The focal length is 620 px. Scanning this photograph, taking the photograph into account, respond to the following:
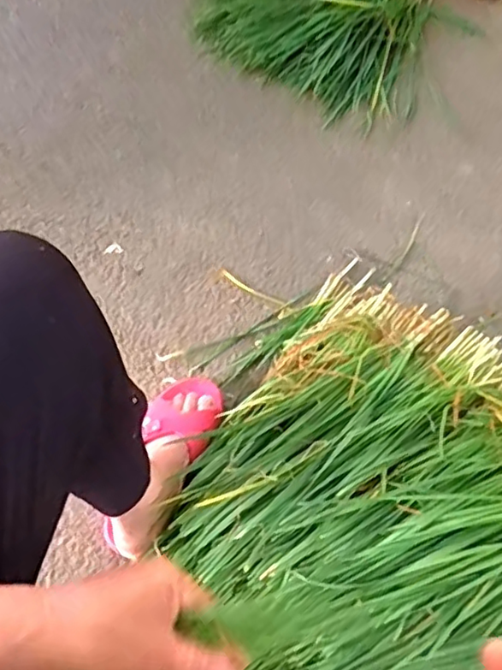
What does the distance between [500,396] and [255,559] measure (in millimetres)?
343

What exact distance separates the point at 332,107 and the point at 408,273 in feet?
1.388

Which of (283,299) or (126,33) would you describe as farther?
(126,33)

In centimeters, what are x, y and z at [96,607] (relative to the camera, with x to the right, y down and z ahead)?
(-7.7, 13.5, 30.6)

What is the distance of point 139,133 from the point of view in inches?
48.58

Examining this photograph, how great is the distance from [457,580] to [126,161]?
3.013ft

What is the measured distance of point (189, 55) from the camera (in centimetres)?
138.5

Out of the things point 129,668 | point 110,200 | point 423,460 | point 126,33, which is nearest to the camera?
point 129,668

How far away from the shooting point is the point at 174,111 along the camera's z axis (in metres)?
1.270

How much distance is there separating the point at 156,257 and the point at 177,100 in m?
0.445

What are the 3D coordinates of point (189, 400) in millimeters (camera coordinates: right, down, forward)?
(-85, 91, 853)

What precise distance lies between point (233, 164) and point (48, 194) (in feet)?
1.173

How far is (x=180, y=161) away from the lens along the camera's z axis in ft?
3.835

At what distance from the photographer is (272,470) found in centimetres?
70.7

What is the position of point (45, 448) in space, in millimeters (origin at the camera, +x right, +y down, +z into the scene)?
(-125, 69, 371)

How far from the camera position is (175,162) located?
3.832 feet

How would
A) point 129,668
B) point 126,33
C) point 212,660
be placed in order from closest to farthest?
point 129,668
point 212,660
point 126,33

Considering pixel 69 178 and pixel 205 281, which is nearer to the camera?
pixel 205 281

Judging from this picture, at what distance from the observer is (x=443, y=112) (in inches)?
48.89

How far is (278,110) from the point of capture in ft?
4.080

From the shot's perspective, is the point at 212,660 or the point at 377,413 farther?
the point at 377,413

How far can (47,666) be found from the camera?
297mm

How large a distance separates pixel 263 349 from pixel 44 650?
658 millimetres
